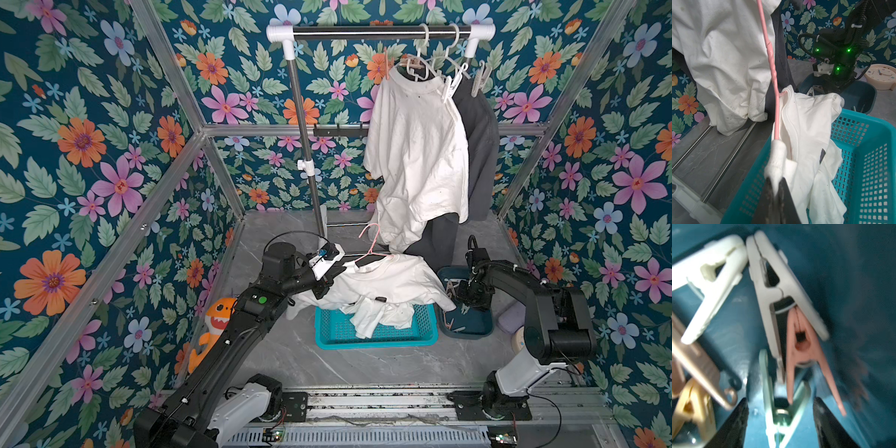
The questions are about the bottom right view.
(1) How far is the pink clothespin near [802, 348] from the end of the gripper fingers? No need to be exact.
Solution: The pink clothespin near [802, 348] is 0.05 metres away.
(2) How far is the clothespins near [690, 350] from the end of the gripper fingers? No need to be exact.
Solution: It measures 0.07 metres.
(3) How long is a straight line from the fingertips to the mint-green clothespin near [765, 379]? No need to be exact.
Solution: 0.03 metres, roughly.
